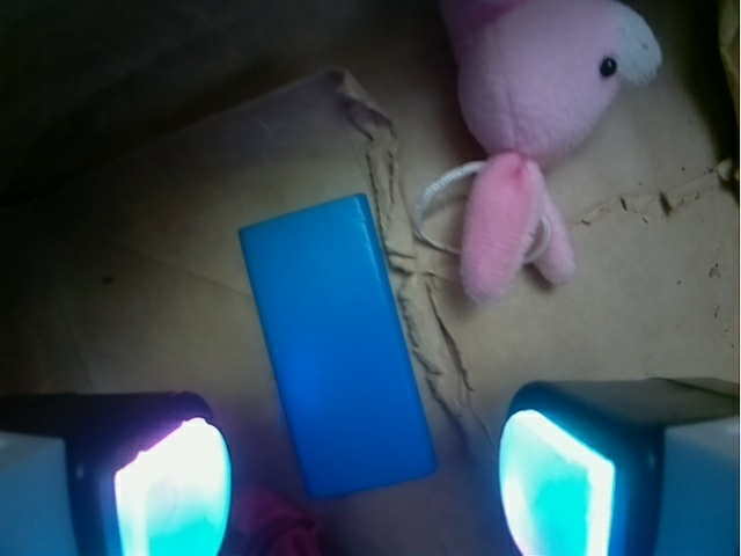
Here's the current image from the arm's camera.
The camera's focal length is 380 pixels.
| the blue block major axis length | 7.9 centimeters. |
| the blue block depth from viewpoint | 10.5 centimeters. |
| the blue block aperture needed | 3.7 centimeters. |
